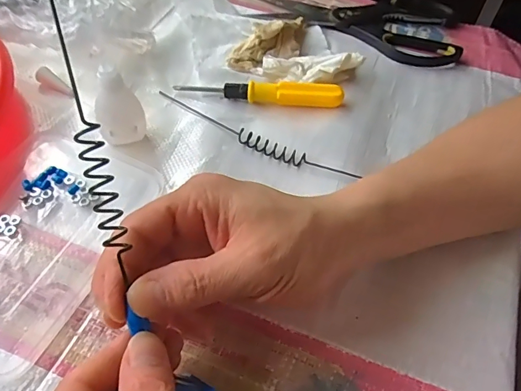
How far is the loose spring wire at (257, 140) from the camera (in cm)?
35.5
